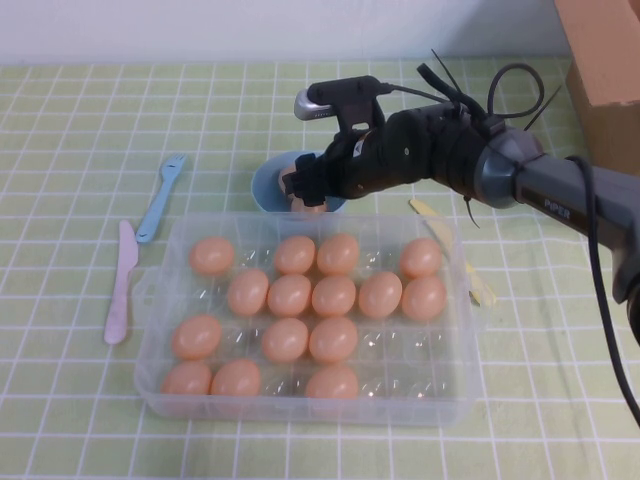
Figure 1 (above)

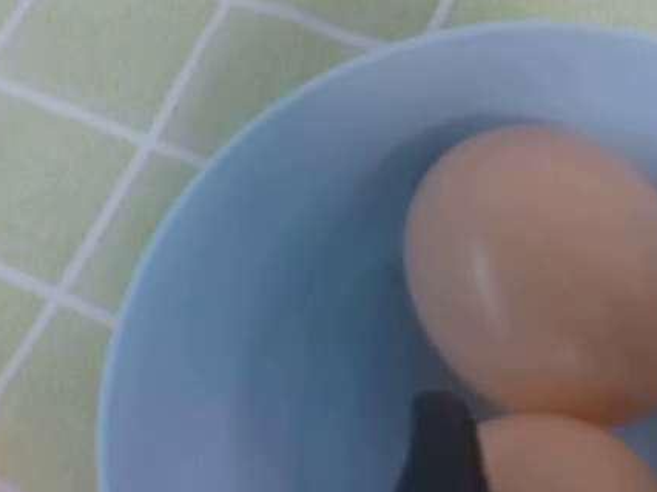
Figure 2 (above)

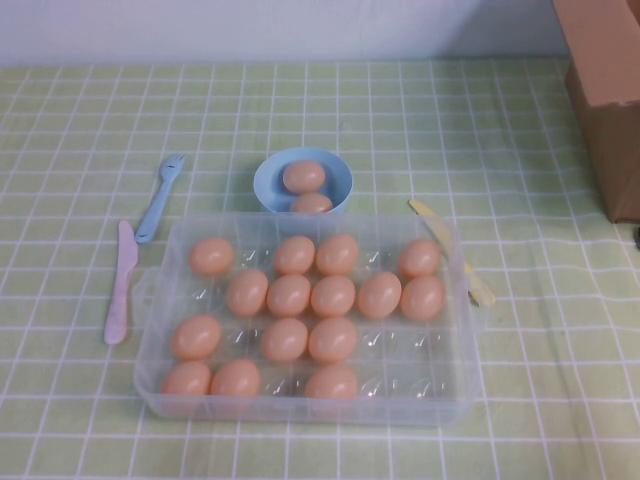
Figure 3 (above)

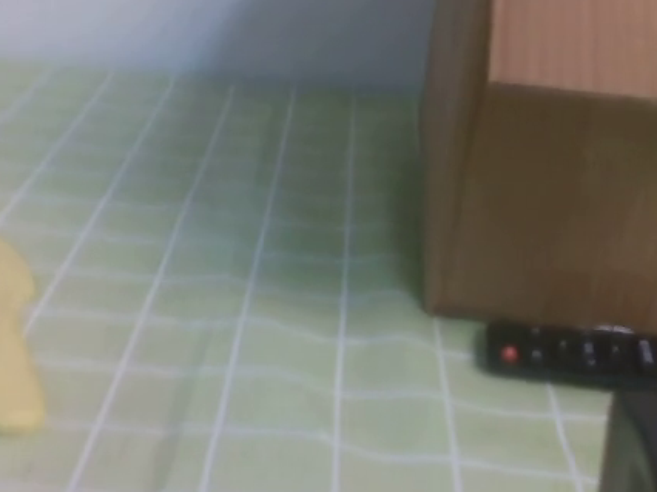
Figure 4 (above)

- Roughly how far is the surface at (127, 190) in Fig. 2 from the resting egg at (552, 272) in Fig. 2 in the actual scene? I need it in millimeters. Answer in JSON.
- {"value_mm": 108}
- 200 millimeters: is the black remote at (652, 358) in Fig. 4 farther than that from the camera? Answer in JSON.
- {"value": true}
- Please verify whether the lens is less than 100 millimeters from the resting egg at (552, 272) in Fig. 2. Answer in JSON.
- {"value": false}
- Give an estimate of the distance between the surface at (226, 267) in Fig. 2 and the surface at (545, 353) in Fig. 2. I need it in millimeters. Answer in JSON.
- {"value_mm": 60}
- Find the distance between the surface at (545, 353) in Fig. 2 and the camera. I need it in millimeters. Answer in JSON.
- {"value_mm": 150}
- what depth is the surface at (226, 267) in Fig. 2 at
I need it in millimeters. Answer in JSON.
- {"value_mm": 173}
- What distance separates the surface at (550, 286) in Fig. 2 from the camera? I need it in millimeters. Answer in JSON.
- {"value_mm": 151}
